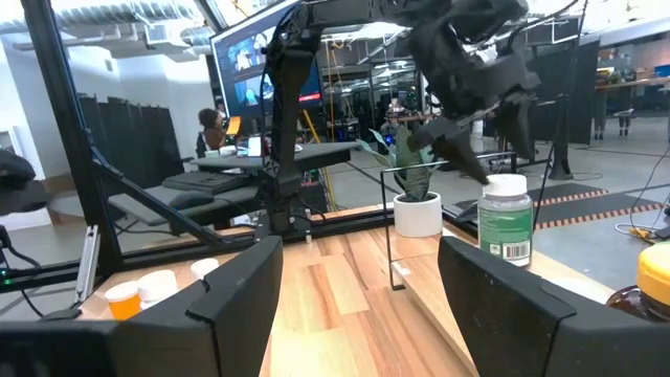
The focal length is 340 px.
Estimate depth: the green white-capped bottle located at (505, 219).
About 0.41m

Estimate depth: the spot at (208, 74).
About 4.68m

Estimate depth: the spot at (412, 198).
About 0.70m

